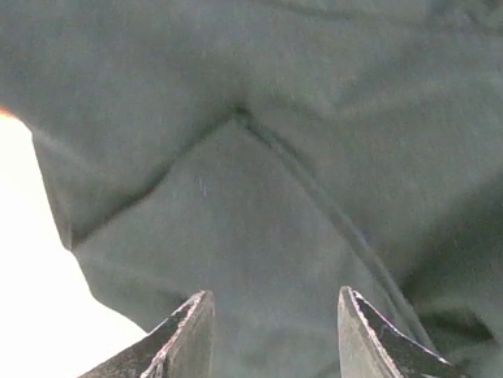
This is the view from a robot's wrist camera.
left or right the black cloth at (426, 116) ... Right.
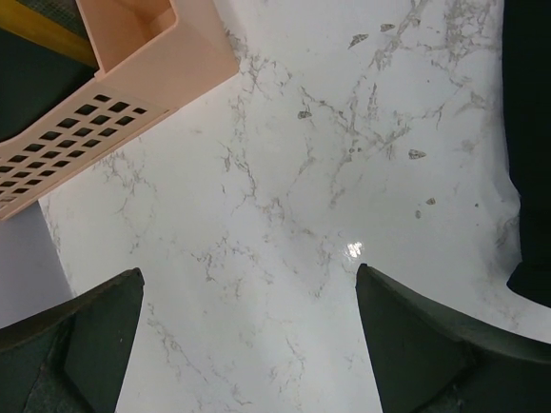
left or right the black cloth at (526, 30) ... Right.
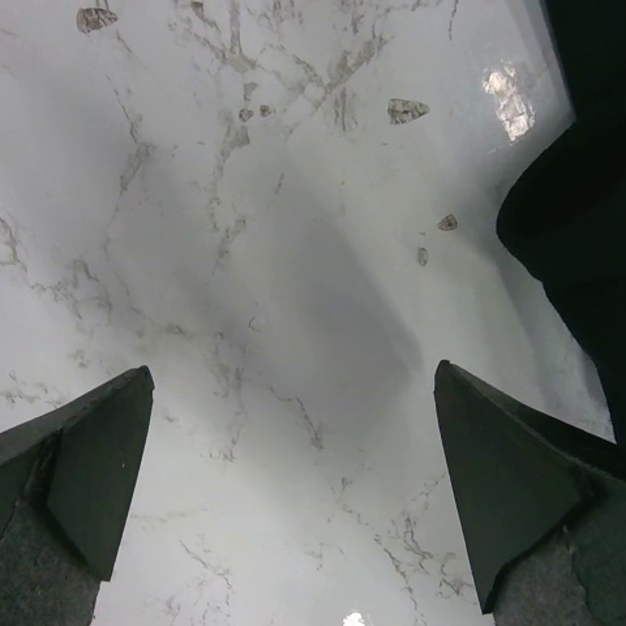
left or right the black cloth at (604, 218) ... Right.
